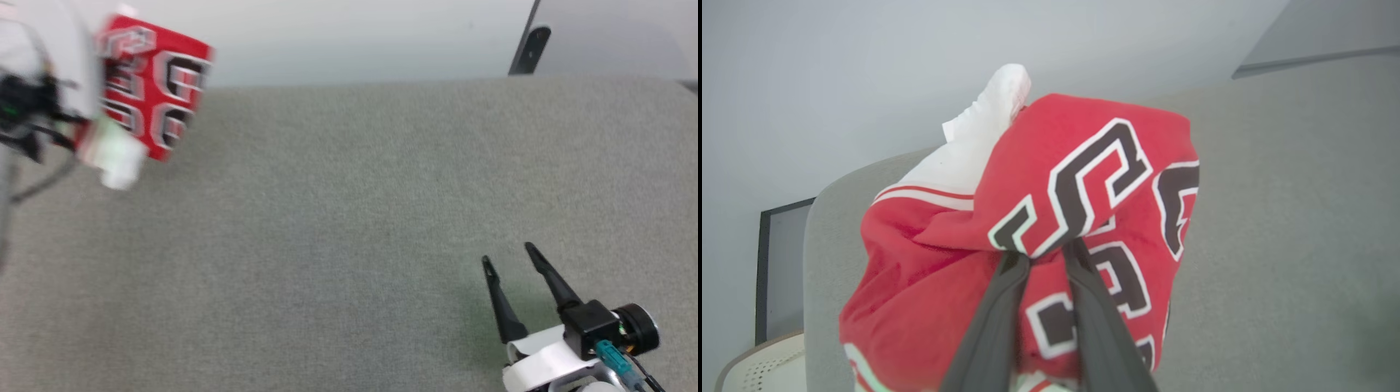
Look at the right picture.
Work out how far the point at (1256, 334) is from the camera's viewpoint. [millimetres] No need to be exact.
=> Approx. 306 mm.
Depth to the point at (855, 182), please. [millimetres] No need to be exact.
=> Approx. 403 mm.
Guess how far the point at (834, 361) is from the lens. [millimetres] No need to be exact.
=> Approx. 317 mm.
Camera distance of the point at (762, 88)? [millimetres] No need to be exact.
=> Approx. 400 mm.
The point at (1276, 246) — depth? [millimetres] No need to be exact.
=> Approx. 333 mm.
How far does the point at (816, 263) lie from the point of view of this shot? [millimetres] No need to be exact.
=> Approx. 363 mm.
